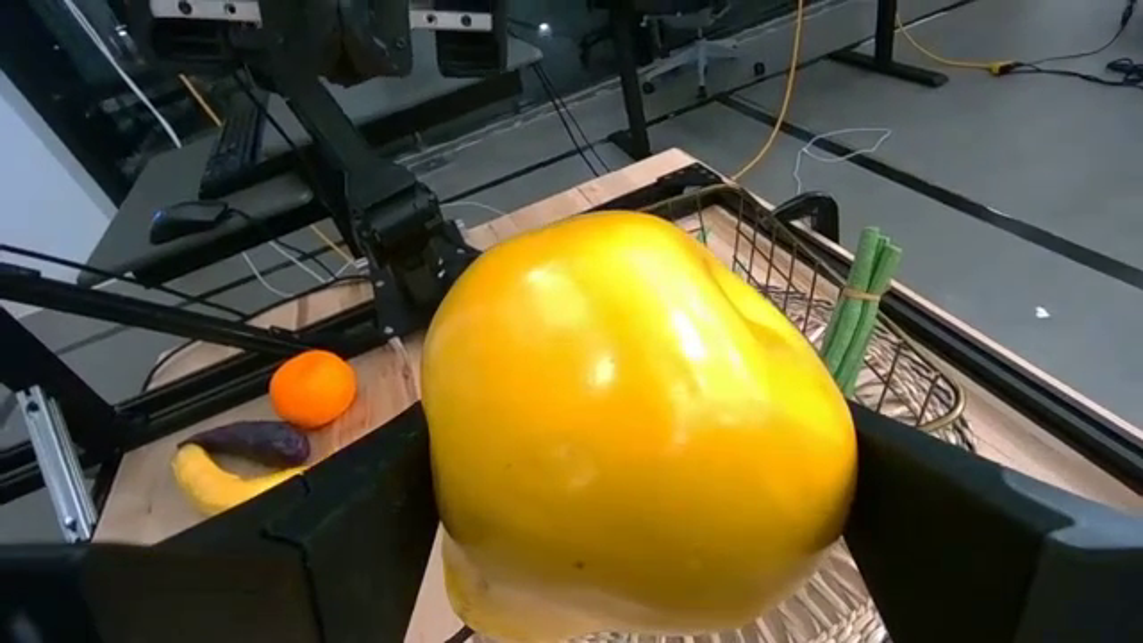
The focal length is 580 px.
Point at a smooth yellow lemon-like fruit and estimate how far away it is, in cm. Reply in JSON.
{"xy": [645, 429], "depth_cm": 7.5}
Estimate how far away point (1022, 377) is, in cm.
41.2
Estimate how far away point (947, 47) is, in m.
2.926
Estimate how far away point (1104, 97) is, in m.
2.244
